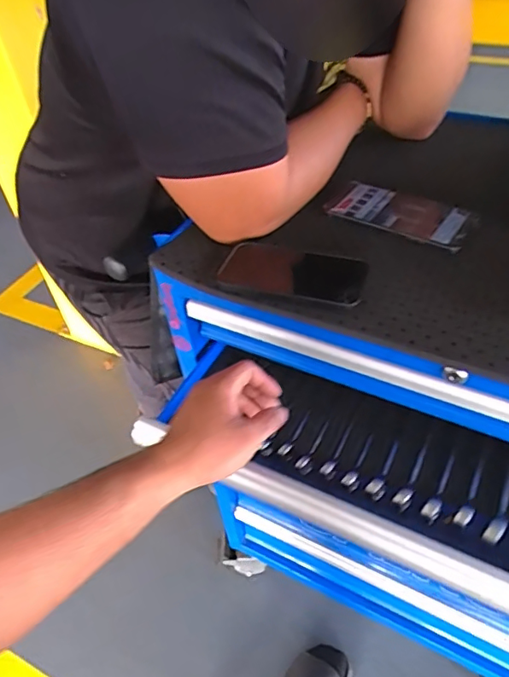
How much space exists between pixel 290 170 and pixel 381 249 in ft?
0.438

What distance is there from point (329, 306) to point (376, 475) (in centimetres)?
19.5

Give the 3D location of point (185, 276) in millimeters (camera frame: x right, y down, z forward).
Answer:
(-74, -67, 558)

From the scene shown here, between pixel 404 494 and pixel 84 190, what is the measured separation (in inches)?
20.58

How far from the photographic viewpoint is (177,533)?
1.271 meters

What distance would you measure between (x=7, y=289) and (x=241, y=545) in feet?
5.322

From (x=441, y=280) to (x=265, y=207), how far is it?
197 mm

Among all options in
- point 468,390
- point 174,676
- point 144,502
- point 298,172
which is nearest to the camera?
point 144,502

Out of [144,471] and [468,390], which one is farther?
[468,390]

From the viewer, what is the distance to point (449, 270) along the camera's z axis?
546mm

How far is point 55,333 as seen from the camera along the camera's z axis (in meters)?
2.082

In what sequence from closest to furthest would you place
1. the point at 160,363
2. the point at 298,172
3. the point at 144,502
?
1. the point at 144,502
2. the point at 298,172
3. the point at 160,363

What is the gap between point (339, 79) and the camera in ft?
2.372

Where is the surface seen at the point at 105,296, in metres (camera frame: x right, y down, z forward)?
(-0.240, -0.068, 0.836)

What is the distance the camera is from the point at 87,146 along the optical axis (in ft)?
1.919

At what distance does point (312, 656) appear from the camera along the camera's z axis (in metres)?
1.123

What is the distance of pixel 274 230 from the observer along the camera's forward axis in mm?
618

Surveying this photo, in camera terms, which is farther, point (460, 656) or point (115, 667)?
point (115, 667)

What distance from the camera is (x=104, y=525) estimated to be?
1.280ft

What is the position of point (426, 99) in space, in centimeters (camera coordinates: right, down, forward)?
(22.2, -30.9, 67.0)

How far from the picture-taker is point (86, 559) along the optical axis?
387mm

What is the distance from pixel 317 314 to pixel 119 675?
108.0cm

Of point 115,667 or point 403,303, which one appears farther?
point 115,667
